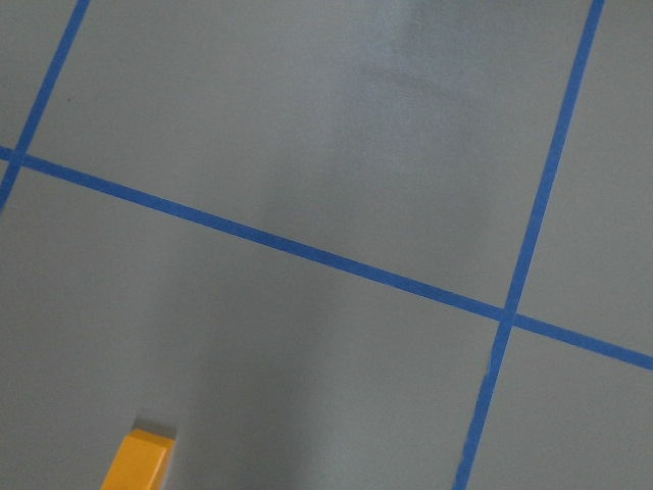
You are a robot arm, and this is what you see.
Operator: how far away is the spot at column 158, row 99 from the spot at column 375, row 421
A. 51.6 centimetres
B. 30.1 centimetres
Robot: B. 30.1 centimetres
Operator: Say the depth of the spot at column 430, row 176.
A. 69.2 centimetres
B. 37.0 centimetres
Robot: B. 37.0 centimetres
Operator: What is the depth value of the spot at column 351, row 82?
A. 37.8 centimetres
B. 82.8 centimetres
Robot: A. 37.8 centimetres
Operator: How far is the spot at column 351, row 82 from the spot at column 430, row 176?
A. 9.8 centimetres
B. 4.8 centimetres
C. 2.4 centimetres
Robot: A. 9.8 centimetres
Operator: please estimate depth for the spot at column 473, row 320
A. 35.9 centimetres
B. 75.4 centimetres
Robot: A. 35.9 centimetres
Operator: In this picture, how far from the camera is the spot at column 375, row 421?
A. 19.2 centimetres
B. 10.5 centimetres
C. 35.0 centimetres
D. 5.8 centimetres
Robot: C. 35.0 centimetres
